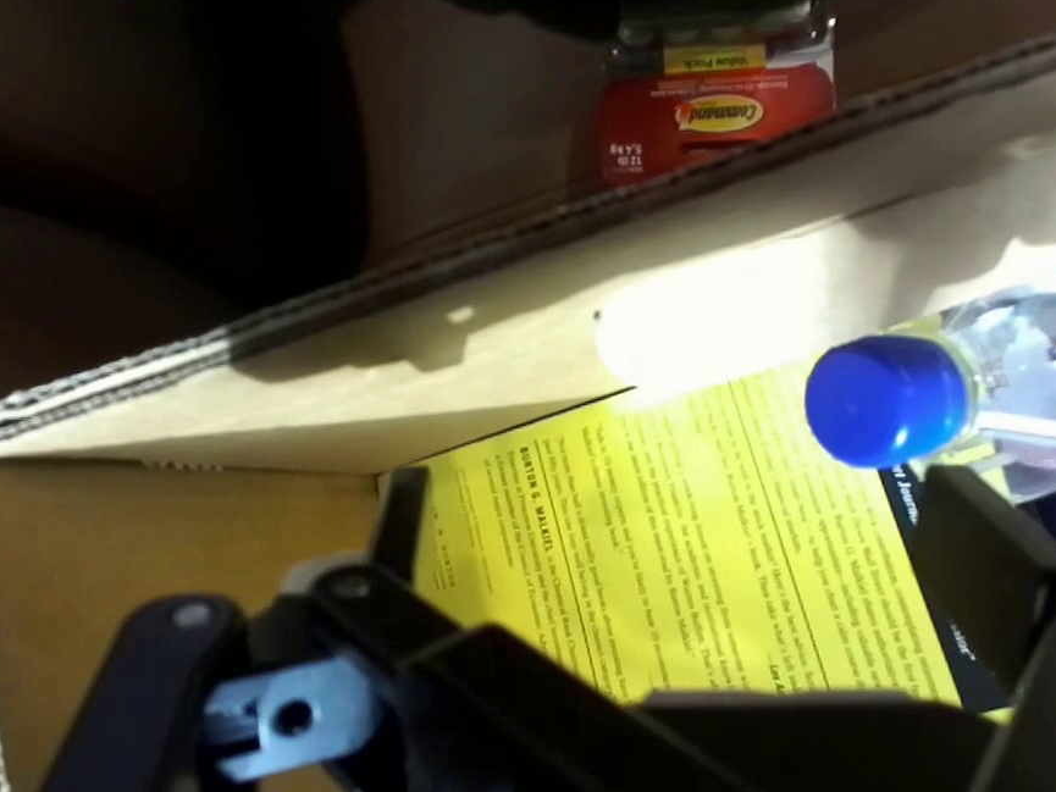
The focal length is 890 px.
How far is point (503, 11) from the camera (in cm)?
39.8
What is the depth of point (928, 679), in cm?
27.3
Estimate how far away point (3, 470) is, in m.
0.149
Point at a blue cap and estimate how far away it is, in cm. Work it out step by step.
Location: (889, 385)
Edges: (810, 424), (962, 375)
Size in pixels = sqrt((962 - 810)^2 + (424 - 375)^2) = 160 px
Physical size ≈ 3.4 cm
Depth = focal length * physical size / size in pixels = 890 * 3.4 / 160 = 18.9 cm
